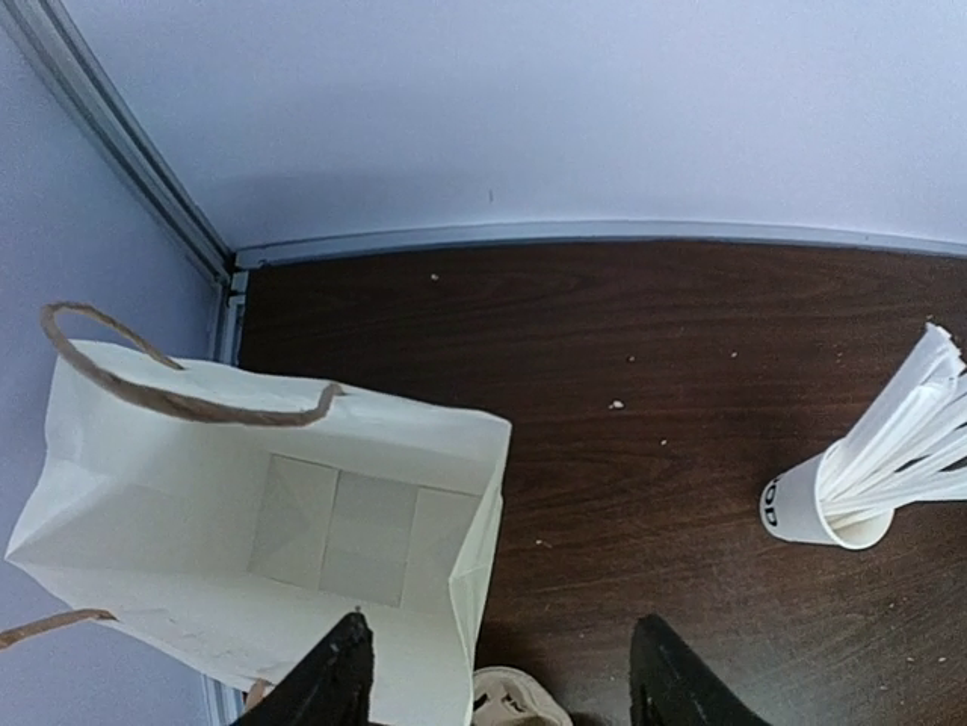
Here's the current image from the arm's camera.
> how much distance between gripper fingers and the bag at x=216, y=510
0.329 m.
